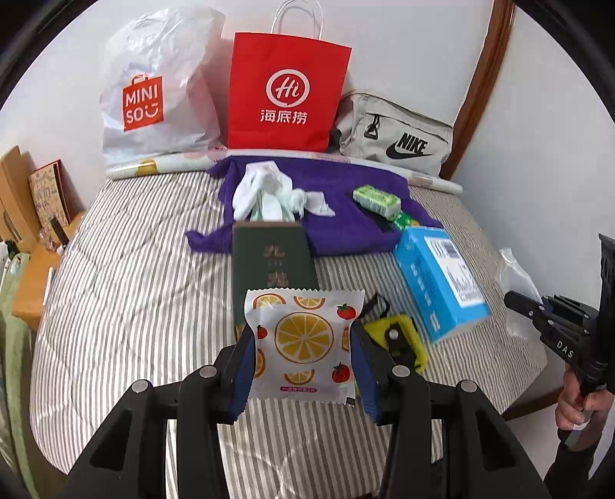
Please tell me the depth of the surface at (x=287, y=377) as seen from the camera.
Answer:
11.2 cm.
Find an orange-print sachet. Give the pixel, then the depth in cm. Not visible? Then just say "NOT_FOUND".
Answer:
(x=304, y=342), 11.1 cm
Where in the image can you see a green packet? Not visible? Then just say "NOT_FOUND".
Answer:
(x=377, y=198)
